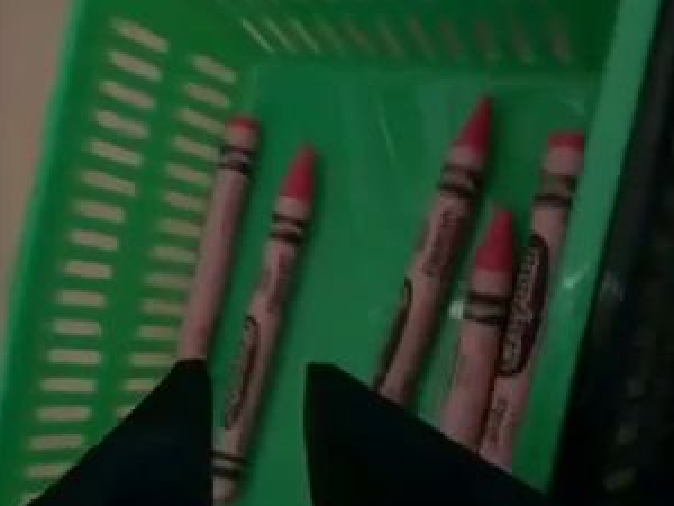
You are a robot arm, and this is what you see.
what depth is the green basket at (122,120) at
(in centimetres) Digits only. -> 16.6
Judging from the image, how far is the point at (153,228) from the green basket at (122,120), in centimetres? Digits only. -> 2.8
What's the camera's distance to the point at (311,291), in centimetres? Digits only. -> 18.0
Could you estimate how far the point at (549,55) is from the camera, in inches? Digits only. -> 6.0
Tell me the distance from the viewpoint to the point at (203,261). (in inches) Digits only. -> 7.4
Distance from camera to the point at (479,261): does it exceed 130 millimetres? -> yep
